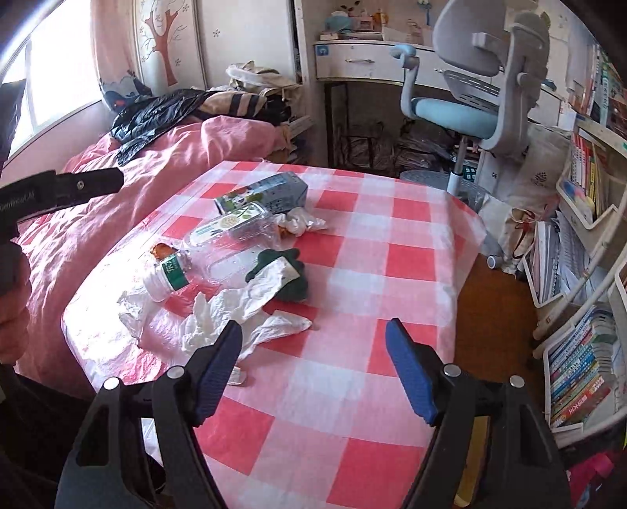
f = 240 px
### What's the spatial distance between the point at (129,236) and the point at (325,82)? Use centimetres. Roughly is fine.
120cm.

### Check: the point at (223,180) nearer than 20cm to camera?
No.

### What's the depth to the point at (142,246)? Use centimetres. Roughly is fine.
32cm.

